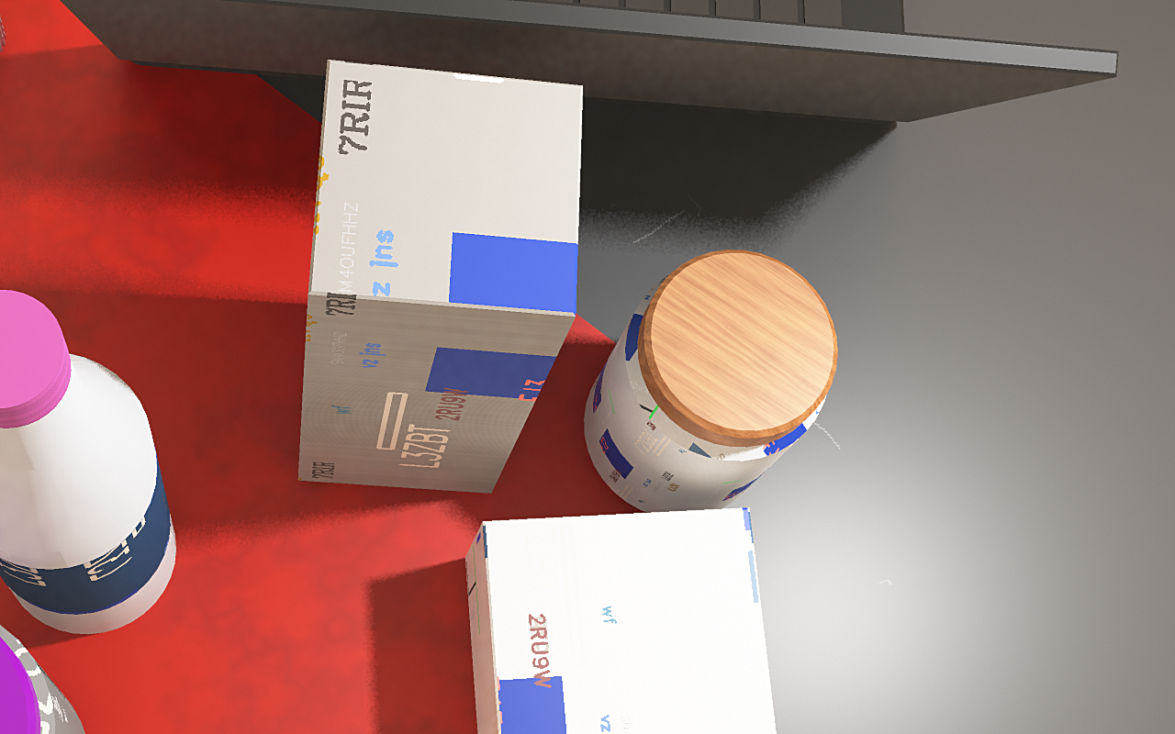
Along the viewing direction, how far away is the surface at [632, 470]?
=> 645 millimetres
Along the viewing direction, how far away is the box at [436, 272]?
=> 484 millimetres
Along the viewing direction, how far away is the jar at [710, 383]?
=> 585 millimetres
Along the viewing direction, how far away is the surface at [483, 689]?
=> 626 millimetres
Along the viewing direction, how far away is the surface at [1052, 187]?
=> 758 millimetres
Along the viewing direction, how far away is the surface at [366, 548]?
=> 662 millimetres
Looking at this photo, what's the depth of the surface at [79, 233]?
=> 681 millimetres
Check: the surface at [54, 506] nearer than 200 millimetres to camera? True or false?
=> False
